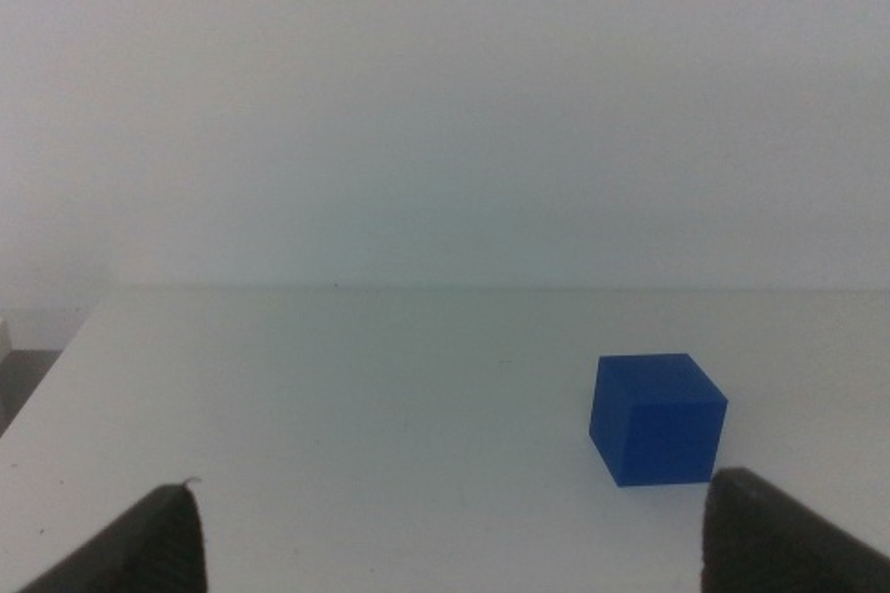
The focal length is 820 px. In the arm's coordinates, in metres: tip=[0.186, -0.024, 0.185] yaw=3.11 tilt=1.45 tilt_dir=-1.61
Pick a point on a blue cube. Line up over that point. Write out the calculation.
Blue cube: pixel (657, 418)
Spot straight below the gripper: below the picture
Offset right in the picture ≈ 0.122 m
Offset up in the picture ≈ 0.252 m
Picture right, in the arm's axes = (cos(yaw), sin(yaw)) = (cos(3.11), sin(3.11)) = (-1.000, 0.032)
Picture up, in the arm's axes = (-sin(yaw), cos(yaw)) = (-0.032, -1.000)
Move = offset right × picture right + offset up × picture up = 0.122 × (-1.000, 0.032) + 0.252 × (-0.032, -1.000) = (-0.130, -0.248) m
Goal = tip + move = (0.186, -0.024) + (-0.130, -0.248) = (0.056, -0.272) m
Distance to move = √((-0.130)² + (-0.248)²) = 0.280 m
Lined up already (within 0.02 m)? 0.280 ≥ 0.02, so no
